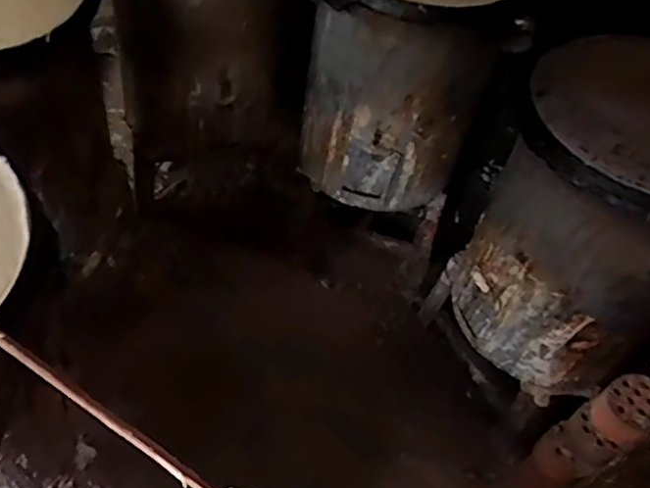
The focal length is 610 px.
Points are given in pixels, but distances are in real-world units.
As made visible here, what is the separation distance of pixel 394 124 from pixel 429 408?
72.8 cm

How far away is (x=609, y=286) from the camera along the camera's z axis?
3.443 feet

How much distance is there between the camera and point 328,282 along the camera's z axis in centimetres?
178.0

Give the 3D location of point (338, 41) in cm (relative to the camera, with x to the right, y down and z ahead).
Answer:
(2.1, -40.0, 127.0)

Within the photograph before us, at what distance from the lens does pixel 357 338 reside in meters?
1.677

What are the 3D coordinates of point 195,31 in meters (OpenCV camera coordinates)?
(-0.273, -0.437, 1.281)

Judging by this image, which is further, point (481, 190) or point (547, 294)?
point (481, 190)

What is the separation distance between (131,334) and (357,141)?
2.457 ft

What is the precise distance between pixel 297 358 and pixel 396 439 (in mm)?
323

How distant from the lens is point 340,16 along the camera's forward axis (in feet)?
4.031

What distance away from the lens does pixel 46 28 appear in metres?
0.890

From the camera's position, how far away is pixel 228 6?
1.231m

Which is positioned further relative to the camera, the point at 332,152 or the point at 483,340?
the point at 332,152

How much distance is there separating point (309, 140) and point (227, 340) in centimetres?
55.2

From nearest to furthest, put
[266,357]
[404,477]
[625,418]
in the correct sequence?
[625,418], [404,477], [266,357]

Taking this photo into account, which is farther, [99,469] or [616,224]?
[99,469]

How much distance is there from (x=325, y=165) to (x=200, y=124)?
0.312m

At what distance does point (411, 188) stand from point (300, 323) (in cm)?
46.7

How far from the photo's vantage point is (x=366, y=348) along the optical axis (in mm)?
1661

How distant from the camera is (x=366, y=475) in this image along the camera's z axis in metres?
1.475

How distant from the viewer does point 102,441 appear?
128.4cm

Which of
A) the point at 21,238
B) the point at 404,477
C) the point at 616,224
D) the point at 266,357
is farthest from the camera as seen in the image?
the point at 266,357

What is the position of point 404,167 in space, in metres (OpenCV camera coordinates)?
(0.174, -0.172, 1.451)
